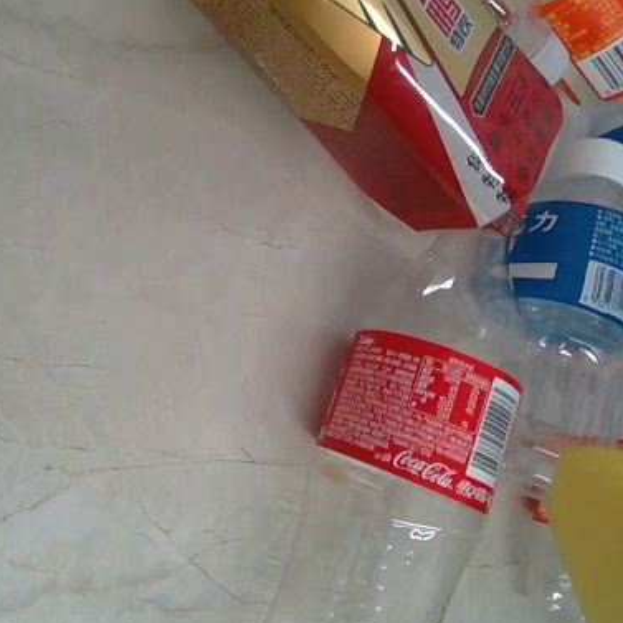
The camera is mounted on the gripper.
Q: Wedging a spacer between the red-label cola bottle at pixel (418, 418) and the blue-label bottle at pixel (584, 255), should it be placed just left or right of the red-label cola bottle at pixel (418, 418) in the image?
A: right
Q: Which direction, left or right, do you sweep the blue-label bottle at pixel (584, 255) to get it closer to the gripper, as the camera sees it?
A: left
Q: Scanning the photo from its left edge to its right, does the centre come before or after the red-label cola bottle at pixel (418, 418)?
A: before
